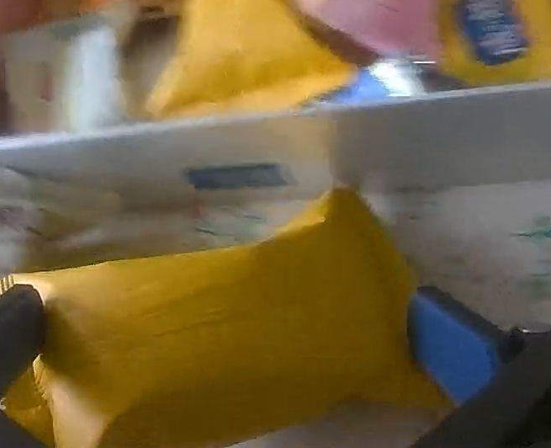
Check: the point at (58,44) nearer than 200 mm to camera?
no
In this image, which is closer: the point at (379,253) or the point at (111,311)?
the point at (111,311)
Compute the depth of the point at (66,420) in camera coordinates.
116 mm
